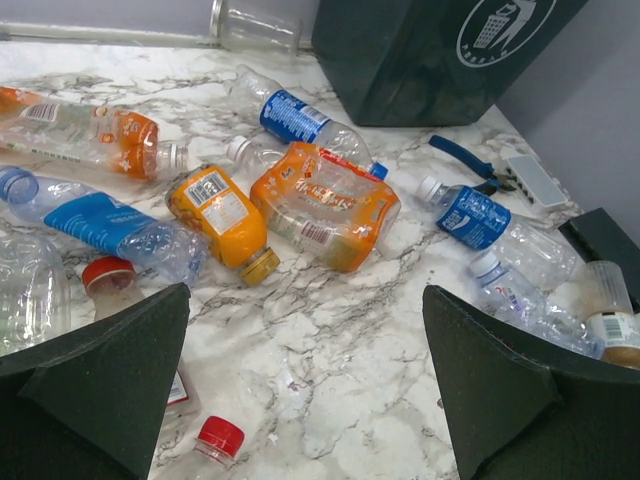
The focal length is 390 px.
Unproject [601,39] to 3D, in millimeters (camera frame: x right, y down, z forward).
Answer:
(450, -332, 627)

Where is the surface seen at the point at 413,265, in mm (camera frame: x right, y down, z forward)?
(110, 25, 477)

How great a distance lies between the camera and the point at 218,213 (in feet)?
1.145

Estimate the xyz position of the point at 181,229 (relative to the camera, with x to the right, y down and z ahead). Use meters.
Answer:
(-0.119, -0.013, 0.329)

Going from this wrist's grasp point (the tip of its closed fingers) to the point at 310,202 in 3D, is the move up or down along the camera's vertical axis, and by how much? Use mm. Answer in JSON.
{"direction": "up", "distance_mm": 64}

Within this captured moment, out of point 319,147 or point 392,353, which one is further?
point 319,147

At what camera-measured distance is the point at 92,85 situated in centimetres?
47.0

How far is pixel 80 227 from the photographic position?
0.995ft

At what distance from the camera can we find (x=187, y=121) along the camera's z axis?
487mm

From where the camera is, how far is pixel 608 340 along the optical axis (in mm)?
461

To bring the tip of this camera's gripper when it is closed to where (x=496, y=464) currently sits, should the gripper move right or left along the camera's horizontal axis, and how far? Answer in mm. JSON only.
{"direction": "right", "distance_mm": 46}

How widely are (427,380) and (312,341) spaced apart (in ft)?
0.415

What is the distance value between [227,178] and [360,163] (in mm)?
177

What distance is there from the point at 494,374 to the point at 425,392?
333mm

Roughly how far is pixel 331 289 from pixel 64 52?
44.4 centimetres

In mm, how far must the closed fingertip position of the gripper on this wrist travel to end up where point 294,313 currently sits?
250

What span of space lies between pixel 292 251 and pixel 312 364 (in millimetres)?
125

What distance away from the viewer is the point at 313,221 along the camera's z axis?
39.7cm

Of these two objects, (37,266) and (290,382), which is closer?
(37,266)

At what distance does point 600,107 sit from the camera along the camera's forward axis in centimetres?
64.5

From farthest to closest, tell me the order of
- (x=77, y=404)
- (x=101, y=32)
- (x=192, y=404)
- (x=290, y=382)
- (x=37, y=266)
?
(x=101, y=32)
(x=290, y=382)
(x=192, y=404)
(x=37, y=266)
(x=77, y=404)

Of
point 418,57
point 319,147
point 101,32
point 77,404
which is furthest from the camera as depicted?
point 101,32

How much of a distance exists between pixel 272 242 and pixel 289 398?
6.46 inches

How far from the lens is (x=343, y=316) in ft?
1.341

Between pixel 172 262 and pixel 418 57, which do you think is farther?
pixel 418 57

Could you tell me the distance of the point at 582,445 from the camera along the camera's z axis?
0.060 m

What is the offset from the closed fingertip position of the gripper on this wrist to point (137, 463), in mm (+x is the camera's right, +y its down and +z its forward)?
(-45, 42, -42)
